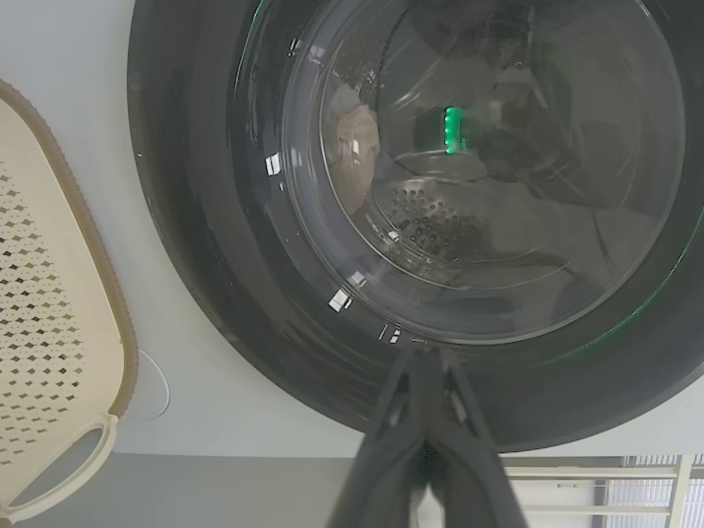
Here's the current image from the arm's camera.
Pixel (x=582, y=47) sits 13.2in from the camera.
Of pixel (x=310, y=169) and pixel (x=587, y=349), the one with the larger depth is pixel (x=310, y=169).
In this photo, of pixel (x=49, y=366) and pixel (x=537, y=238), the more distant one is pixel (x=49, y=366).
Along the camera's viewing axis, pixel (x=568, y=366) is 14.5in out.
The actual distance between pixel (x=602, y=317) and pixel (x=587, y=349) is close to 1.1in.
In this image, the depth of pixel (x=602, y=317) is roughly 14.1in.
